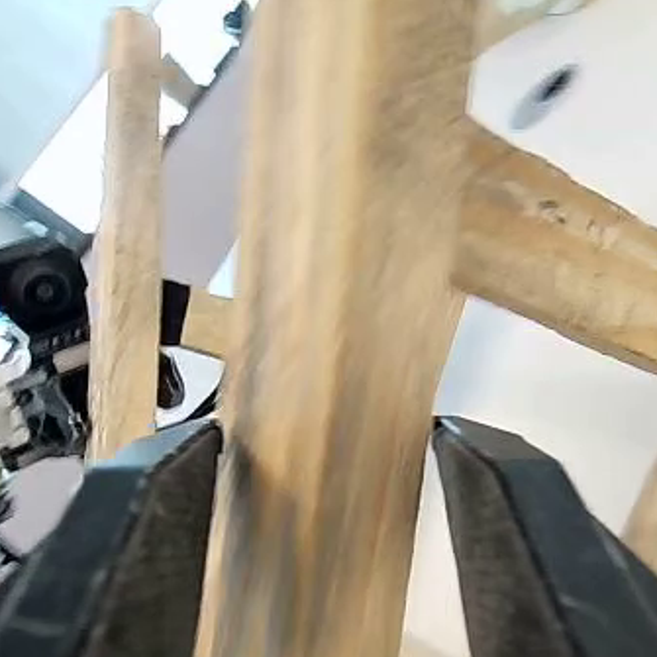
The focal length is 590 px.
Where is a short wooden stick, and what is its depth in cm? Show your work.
Pixel: (554, 253)
Opposite edges: (579, 342), (642, 222)
Size in pixels = √((642 − 579)² + (342 − 222)²) = 136 px
True size ≈ 2.9 cm
Depth = focal length × true size ÷ size in pixels = 590 × 2.9 ÷ 136 = 12.6 cm
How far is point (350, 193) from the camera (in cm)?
8.5
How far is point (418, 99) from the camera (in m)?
0.088
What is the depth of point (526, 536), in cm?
6.4
